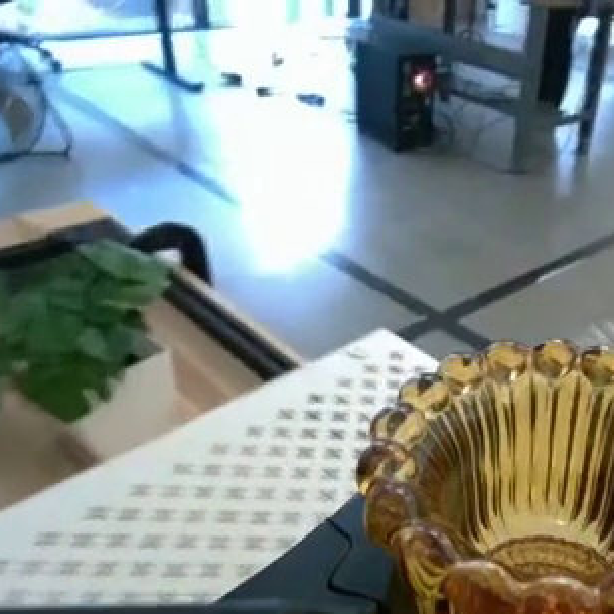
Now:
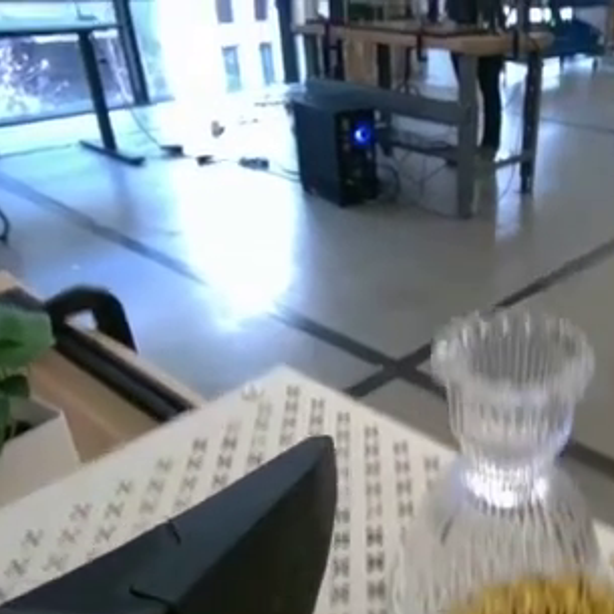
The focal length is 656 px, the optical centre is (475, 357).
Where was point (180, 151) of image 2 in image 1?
[238, 81]
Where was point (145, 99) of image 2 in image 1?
[207, 23]
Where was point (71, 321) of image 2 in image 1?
[161, 255]
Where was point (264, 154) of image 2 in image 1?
[321, 90]
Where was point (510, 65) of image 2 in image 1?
[581, 20]
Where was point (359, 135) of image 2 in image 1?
[420, 80]
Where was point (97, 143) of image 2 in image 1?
[158, 65]
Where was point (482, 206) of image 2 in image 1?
[536, 163]
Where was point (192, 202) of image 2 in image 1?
[248, 133]
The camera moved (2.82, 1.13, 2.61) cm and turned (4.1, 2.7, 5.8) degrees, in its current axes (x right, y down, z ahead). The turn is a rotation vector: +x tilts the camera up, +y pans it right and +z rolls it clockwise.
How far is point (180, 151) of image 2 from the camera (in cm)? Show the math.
Same point in image 1: (238, 81)
Lens distortion: small
Corrected for the turn = (238, 81) rotated by (-4.1, -2.7, -5.8) degrees = (185, 156)
Parallax in x = 185 - 180 = 5 px, too small to triangulate
Depth ≈ 411.9 cm
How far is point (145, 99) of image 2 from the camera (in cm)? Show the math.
Same point in image 1: (207, 23)
Lens distortion: small
Corrected for the turn = (207, 23) rotated by (-4.1, -2.7, -5.8) degrees = (149, 103)
Parallax in x = 149 - 145 = 4 px, too small to triangulate
Depth ≈ 460.8 cm
